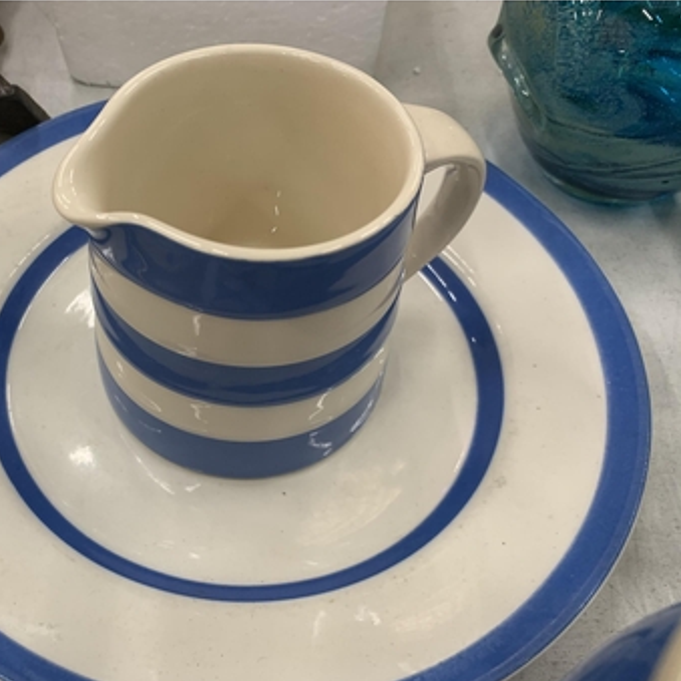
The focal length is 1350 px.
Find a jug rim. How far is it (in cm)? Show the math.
Position in the image: (230, 248)
Endpoints: (57, 171), (422, 155)
Apparent size = √((422 − 57)² + (171 − 155)²) = 365 px
True size ≈ 10.2 cm
Distance = focal length × true size ÷ apparent size = 1350 × 10.2 ÷ 365 = 37.7 cm
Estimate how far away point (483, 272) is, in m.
0.48
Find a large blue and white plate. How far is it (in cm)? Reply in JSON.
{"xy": [230, 553], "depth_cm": 42.8}
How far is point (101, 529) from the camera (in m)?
0.43
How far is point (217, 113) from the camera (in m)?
0.44
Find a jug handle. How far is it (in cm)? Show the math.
Position in the image: (450, 187)
Endpoints: (428, 262), (450, 117)
Apparent size = √((450 − 428)² + (262 − 117)²) = 147 px
True size ≈ 4.6 cm
Distance = focal length × true size ÷ apparent size = 1350 × 4.6 ÷ 147 = 42.2 cm
